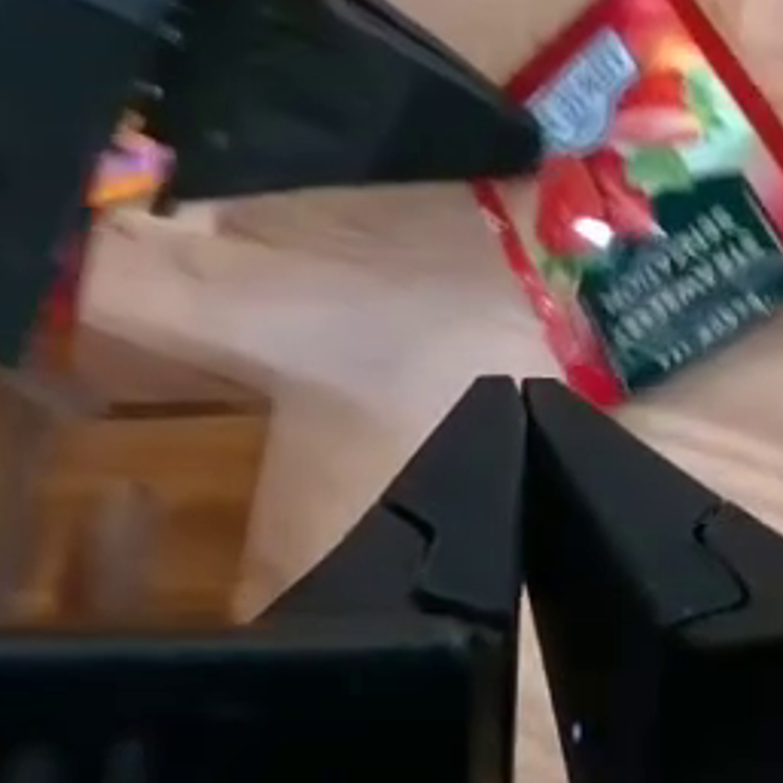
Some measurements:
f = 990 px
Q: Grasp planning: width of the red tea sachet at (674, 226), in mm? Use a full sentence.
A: The red tea sachet at (674, 226) is approximately 63 mm in width.
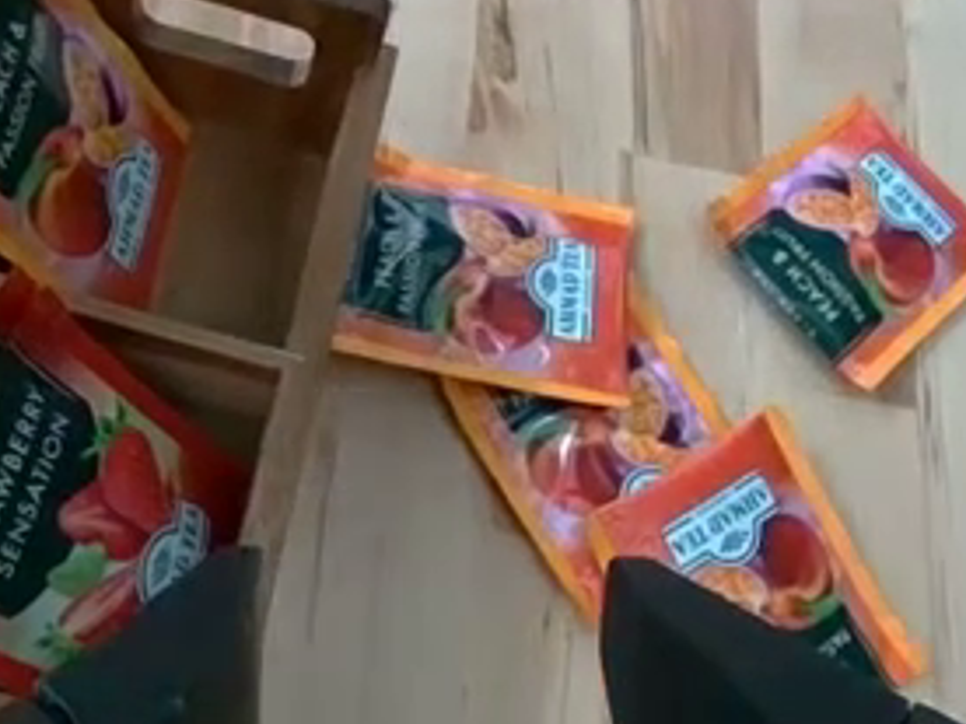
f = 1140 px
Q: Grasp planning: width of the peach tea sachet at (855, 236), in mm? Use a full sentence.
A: The peach tea sachet at (855, 236) is approximately 64 mm in width.
